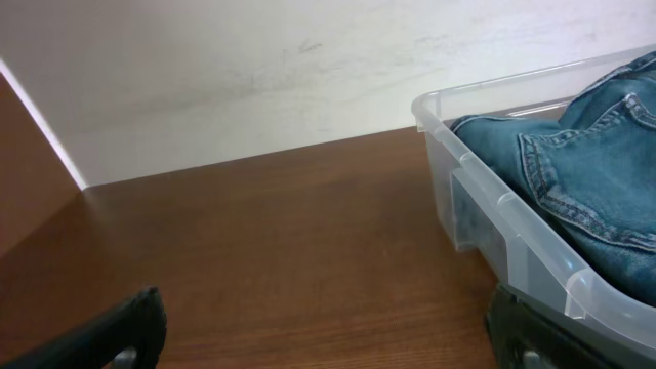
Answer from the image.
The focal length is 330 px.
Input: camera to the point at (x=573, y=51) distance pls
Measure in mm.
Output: Roughly 544 millimeters.
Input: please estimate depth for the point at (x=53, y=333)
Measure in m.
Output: Roughly 0.345 meters from the viewpoint.
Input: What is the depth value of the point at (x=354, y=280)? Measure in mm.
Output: Its depth is about 327 millimeters.
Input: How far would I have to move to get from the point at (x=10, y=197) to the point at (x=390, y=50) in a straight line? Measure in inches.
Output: Estimated: 26.2 inches.
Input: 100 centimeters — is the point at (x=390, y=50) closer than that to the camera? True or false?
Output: true
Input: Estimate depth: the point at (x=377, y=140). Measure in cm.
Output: Estimated at 58.9 centimeters.
